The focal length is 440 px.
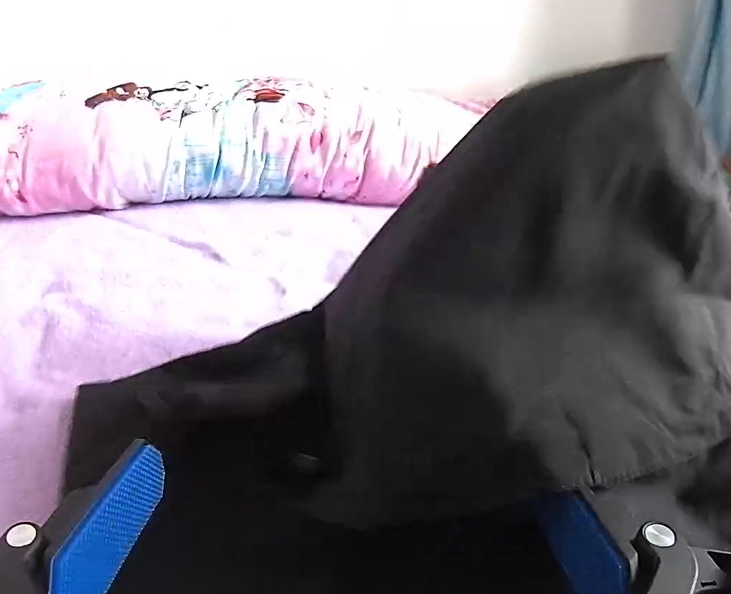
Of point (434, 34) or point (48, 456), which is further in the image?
point (434, 34)

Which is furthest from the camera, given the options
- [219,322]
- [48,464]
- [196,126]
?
[196,126]

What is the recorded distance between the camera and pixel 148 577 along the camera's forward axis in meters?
0.146

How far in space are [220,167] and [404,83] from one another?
0.660m

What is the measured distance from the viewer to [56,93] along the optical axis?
565mm

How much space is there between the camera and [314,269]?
0.549 meters

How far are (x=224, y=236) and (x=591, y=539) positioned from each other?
0.593 metres

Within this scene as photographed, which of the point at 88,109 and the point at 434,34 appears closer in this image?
the point at 88,109

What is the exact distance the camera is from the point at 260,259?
1.825 ft

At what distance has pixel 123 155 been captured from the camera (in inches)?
22.88

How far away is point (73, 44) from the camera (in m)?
0.834

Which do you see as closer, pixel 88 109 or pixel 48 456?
pixel 48 456

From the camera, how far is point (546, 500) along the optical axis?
0.095 m

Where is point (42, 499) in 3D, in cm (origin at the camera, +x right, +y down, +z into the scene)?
(-20.0, 12.3, 19.7)

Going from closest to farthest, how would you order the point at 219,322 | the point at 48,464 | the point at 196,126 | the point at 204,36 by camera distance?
1. the point at 48,464
2. the point at 219,322
3. the point at 196,126
4. the point at 204,36

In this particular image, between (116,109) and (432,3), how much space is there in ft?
2.818

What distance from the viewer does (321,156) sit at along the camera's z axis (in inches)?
26.84

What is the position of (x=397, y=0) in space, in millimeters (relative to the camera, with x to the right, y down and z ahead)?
(96, -783, 969)

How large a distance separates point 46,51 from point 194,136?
29.63 inches

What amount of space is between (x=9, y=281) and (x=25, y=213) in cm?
24.1

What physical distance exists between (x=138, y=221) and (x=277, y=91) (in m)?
0.311

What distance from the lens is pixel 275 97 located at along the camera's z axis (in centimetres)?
66.4

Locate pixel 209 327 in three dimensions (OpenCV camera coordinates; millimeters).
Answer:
(-154, 29, 416)
